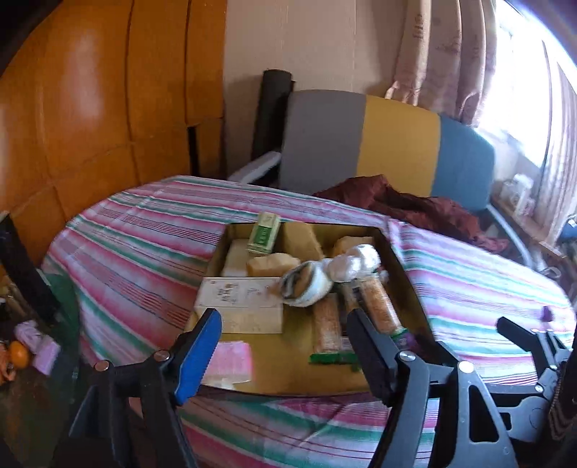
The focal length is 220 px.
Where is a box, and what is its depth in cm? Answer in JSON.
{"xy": [247, 306], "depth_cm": 23.3}
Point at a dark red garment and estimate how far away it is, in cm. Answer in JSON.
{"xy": [439, 215], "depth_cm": 54.4}
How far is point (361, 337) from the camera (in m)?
0.09
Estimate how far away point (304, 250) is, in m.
0.33
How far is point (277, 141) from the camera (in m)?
1.08
